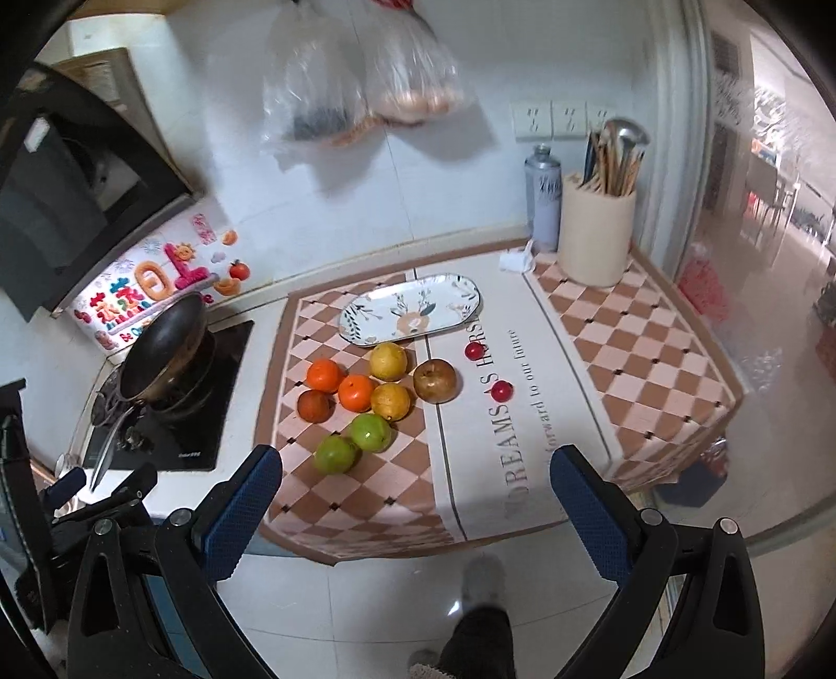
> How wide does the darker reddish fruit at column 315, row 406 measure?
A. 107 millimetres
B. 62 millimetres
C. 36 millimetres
B
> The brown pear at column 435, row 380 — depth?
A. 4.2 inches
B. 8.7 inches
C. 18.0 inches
C
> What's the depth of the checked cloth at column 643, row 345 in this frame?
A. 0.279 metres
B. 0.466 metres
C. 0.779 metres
B
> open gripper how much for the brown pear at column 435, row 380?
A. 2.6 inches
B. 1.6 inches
A
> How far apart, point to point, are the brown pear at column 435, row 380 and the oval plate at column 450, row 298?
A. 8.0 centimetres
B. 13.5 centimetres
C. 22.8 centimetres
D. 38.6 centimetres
C
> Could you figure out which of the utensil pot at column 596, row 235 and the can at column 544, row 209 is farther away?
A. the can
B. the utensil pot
A
